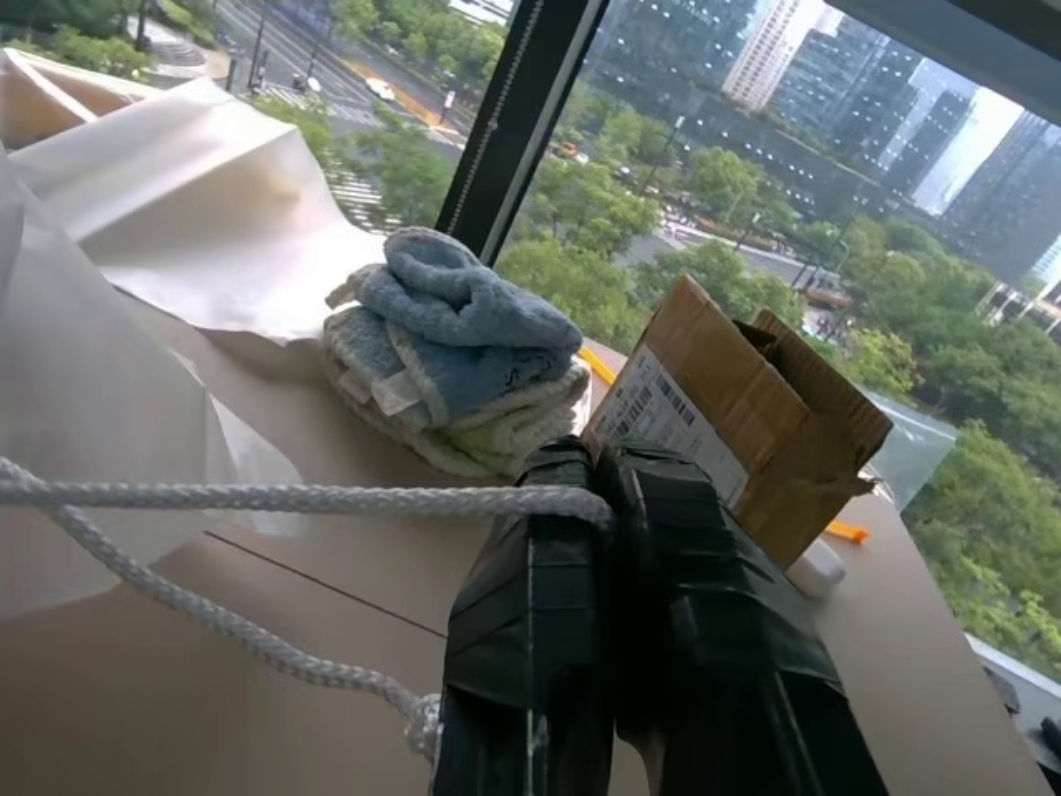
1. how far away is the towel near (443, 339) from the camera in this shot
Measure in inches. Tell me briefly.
The camera is separated from the towel near (443, 339) by 12.7 inches.
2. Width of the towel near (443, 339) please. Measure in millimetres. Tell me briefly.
To fit around the towel near (443, 339), the fingers should spread 91 millimetres.
